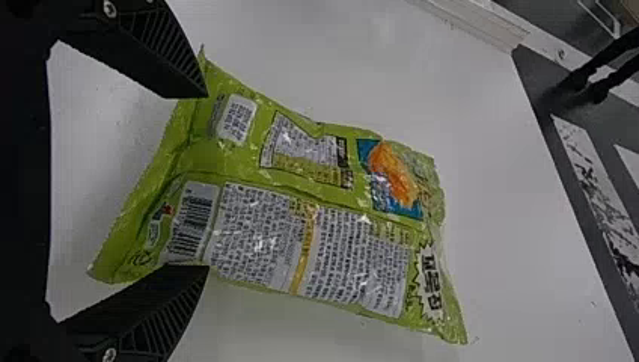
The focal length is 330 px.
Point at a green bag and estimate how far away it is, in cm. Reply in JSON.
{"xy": [302, 211], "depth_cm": 20.2}
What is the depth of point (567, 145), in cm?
225.4
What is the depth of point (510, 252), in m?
0.34
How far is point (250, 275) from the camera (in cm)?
18.5
